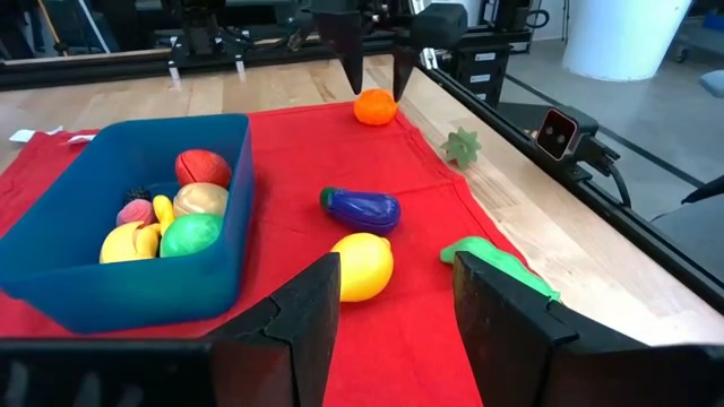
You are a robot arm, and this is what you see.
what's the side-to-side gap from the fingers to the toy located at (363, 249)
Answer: 12 millimeters left
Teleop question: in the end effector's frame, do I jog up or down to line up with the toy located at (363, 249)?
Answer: down
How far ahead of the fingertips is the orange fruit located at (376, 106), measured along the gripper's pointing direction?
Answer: 364 millimeters
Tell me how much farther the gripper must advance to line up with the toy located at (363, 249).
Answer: 117 millimeters
